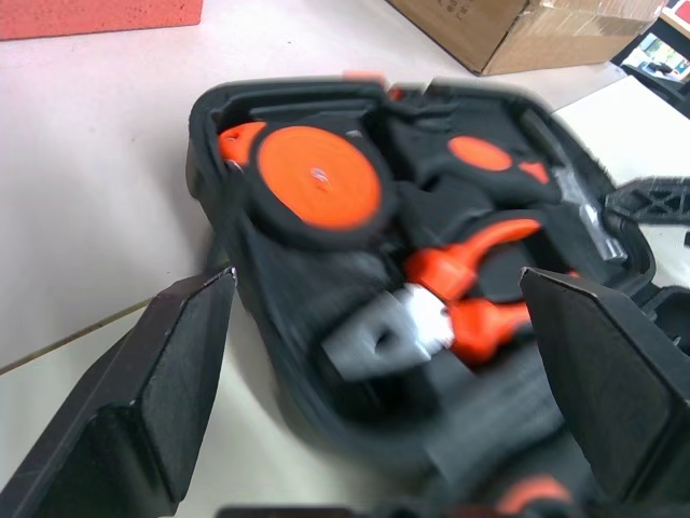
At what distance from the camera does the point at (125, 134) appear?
Approx. 0.178 m.

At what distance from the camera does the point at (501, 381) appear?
Approx. 0.137 m.

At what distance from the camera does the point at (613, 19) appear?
Approx. 0.487 m.

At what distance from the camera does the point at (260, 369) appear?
Approx. 0.140 m.

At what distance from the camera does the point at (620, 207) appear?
Approx. 0.253 m.

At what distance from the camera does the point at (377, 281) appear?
Approx. 0.151 m.

